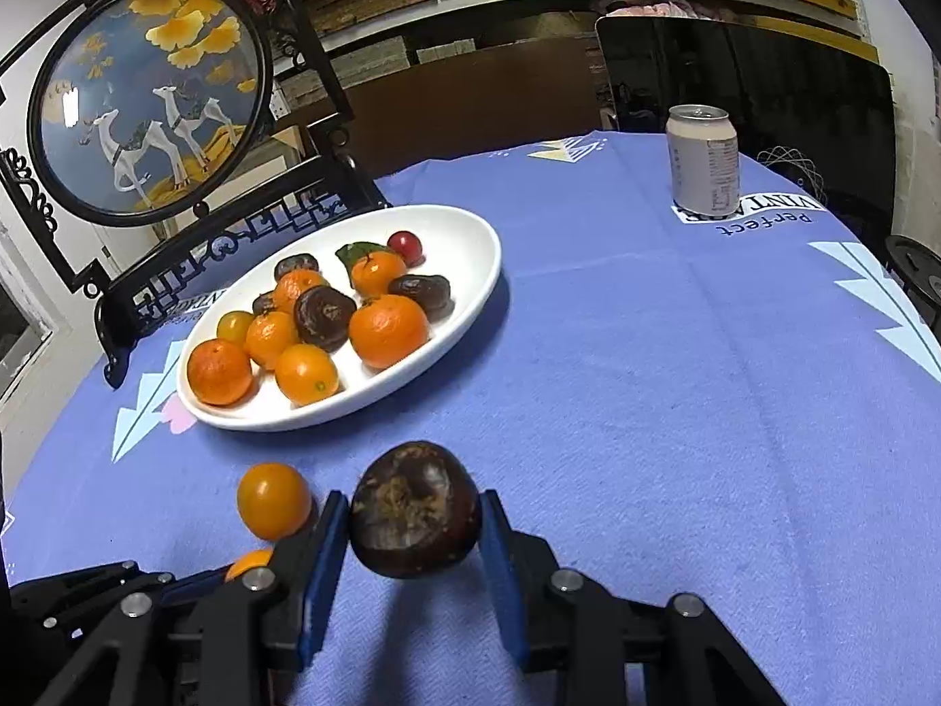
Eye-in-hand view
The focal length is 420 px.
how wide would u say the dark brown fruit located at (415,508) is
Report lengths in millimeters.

36 mm

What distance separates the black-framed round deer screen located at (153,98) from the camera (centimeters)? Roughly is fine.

30 cm

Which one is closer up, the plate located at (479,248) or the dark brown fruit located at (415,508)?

the dark brown fruit

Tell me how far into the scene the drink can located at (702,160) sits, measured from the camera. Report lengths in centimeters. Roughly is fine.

23 cm

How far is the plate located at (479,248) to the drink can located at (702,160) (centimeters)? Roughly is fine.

20 cm

